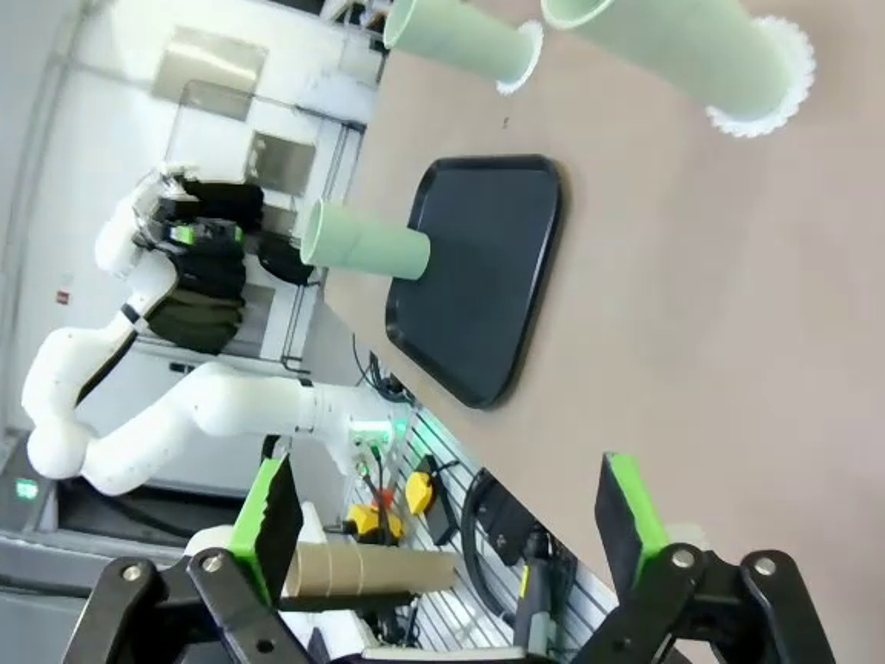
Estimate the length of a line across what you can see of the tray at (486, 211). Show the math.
Real span ≈ 26.3 cm
Opposite edges: (439, 381), (503, 157)
Span in the image = √((503 − 439)² + (381 − 157)²) = 233 px
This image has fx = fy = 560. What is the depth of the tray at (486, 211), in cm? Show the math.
Distance from the camera = focal length × real span / span in the image = 560 × 26.3 / 233 = 63.2 cm
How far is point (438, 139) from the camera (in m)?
0.80
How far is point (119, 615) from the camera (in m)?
0.08
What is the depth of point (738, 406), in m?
0.31
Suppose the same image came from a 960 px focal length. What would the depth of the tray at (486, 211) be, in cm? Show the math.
Distance from the camera = focal length × real span / span in the image = 960 × 26.3 / 233 = 108.4 cm
